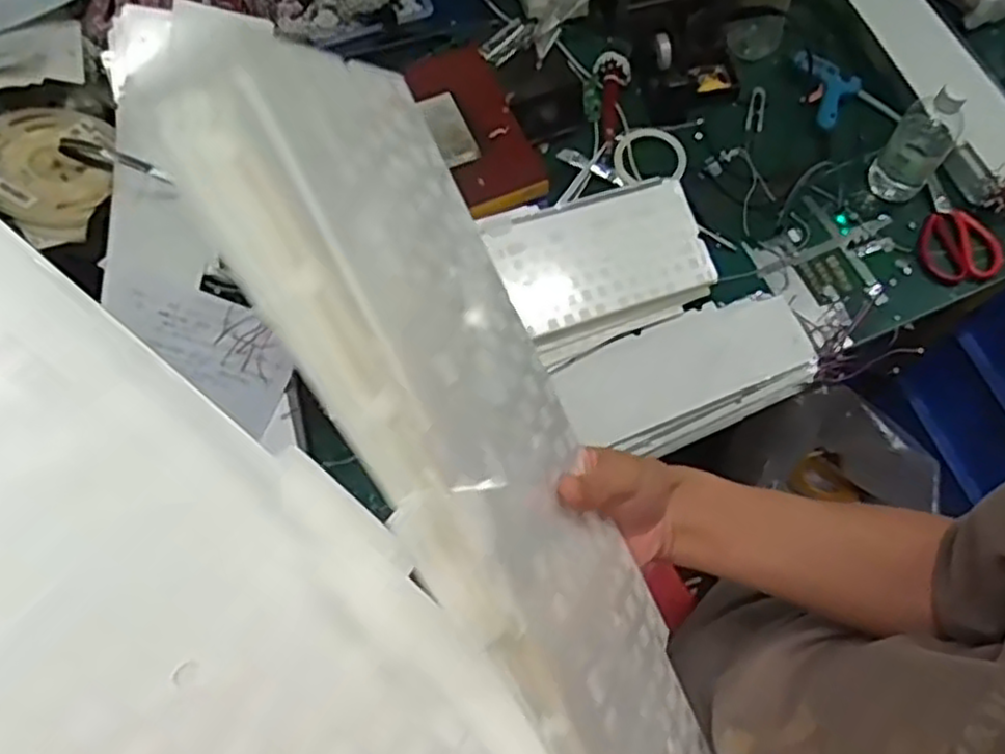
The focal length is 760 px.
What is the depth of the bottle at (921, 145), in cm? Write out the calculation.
Edge pixels: (953, 95), (882, 201)
Real size ≈ 16.0 cm
Size in pixels = sqrt((953 - 882)^2 + (201 - 95)^2) = 128 px
Distance = focal length * real size / size in pixels = 760 * 16.0 / 128 = 95.0 cm
